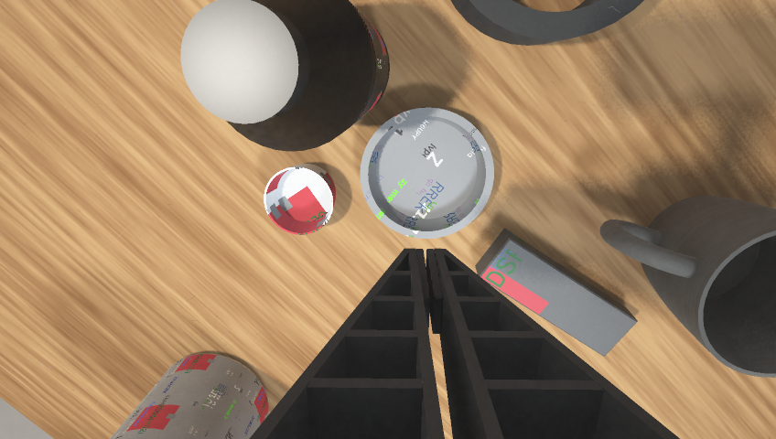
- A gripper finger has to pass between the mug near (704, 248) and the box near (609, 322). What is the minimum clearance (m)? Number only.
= 0.017
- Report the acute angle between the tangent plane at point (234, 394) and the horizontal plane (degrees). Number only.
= 90
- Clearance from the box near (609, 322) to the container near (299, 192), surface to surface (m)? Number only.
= 0.089
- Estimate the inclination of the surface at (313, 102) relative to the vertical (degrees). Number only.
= 30
